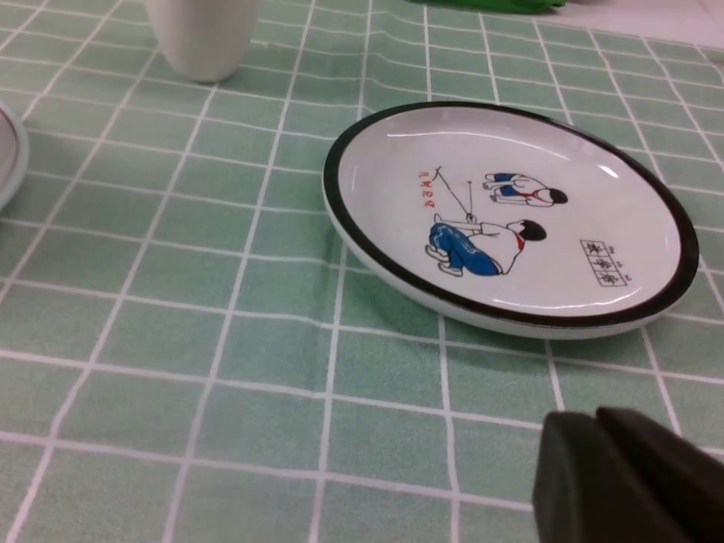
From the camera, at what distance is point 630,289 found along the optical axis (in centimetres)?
34.5

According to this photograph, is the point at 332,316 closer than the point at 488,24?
Yes

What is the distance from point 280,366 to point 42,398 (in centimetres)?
9.2

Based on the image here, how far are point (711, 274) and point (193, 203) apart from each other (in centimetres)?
28.2

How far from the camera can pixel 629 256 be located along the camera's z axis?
14.42 inches

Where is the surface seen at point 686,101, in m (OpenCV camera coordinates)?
(0.248, -0.130, 0.535)

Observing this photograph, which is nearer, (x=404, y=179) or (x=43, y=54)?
(x=404, y=179)

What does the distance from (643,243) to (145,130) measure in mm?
288

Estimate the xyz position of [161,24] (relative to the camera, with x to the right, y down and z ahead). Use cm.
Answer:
(-12.4, -15.4, 42.7)

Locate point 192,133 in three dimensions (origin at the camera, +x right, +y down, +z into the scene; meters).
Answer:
(-0.101, -0.083, 0.409)

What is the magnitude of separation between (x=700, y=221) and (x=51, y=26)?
0.450 metres

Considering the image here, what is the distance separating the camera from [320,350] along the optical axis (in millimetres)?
297

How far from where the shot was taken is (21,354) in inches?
10.72

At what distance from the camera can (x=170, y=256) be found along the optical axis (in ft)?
1.073

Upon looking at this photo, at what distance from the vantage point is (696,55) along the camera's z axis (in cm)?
60.6

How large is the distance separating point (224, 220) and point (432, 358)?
131 mm

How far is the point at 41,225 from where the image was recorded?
330 mm

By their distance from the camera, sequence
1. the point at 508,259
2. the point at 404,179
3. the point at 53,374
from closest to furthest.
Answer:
the point at 53,374 < the point at 508,259 < the point at 404,179

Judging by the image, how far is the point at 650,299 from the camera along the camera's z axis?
1.055ft

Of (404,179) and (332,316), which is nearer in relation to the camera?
(332,316)

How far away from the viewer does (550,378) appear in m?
0.305

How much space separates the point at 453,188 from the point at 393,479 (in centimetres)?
19.0

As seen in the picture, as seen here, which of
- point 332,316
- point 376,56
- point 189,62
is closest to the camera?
point 332,316
